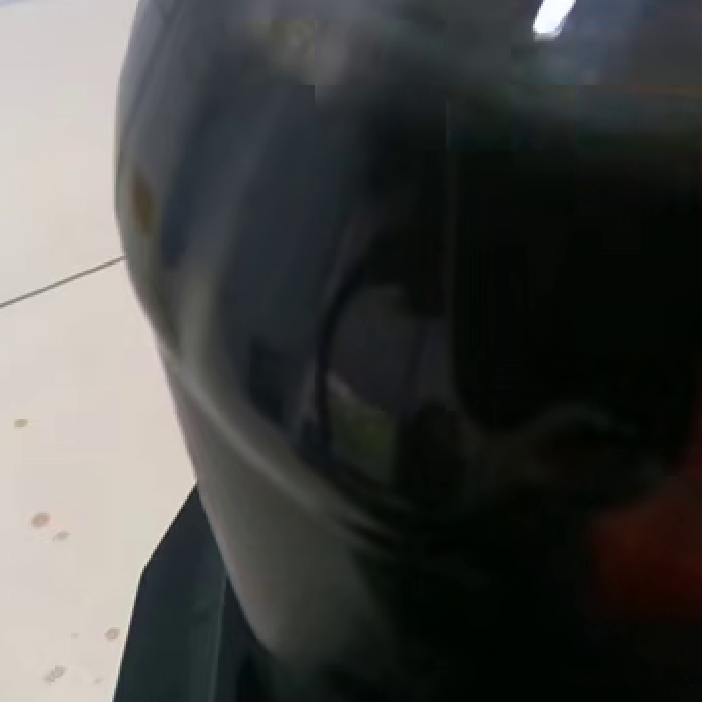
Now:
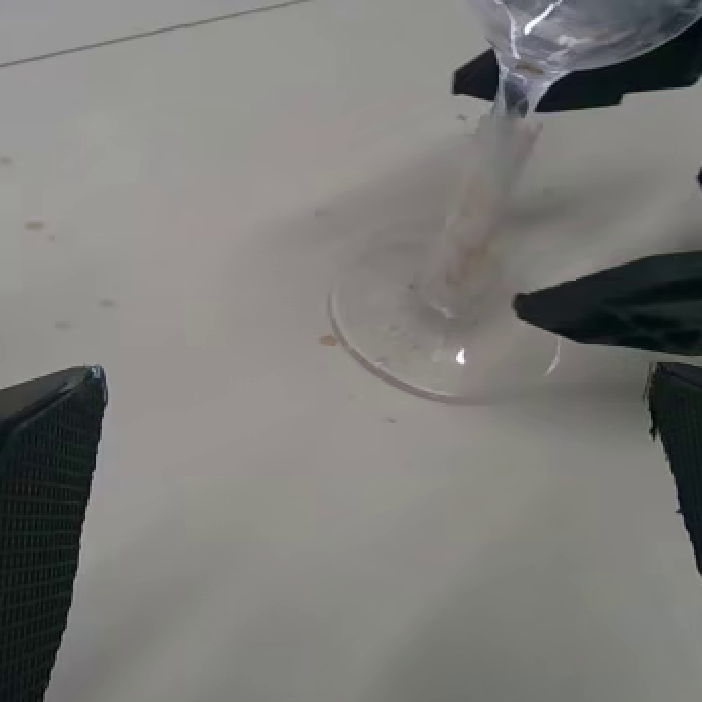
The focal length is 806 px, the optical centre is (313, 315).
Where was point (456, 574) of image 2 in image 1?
out of view
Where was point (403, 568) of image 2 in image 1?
out of view
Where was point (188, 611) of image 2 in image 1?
out of view
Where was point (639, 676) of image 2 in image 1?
out of view
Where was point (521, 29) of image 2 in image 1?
moved
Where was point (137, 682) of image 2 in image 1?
out of view
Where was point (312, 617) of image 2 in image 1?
out of view
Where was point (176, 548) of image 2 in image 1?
out of view
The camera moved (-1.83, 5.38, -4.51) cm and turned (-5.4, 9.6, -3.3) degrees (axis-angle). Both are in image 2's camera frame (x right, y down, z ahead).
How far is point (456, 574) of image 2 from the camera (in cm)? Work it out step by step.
Same point in image 1: out of view, so can't triangulate
Estimated depth ≈ 16.5 cm
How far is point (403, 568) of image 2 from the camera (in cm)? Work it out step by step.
Same point in image 1: out of view, so can't triangulate
Estimated depth ≈ 16.4 cm
